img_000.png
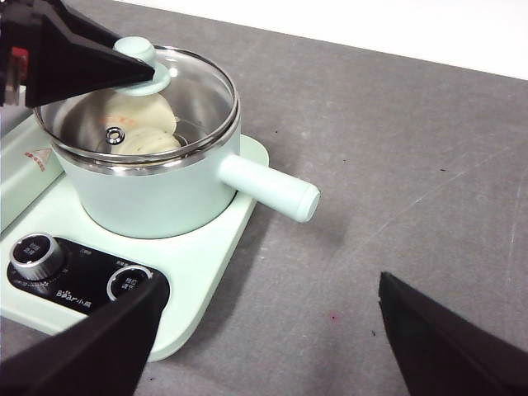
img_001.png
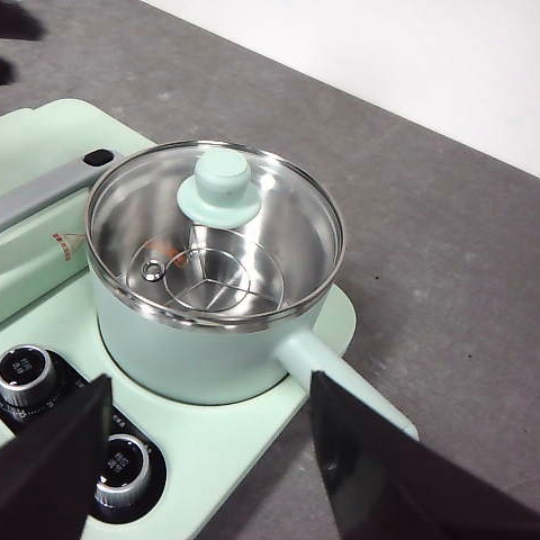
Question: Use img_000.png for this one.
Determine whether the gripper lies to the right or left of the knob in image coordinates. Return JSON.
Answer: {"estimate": "right"}

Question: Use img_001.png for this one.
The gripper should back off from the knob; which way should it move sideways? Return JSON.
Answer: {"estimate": "right"}

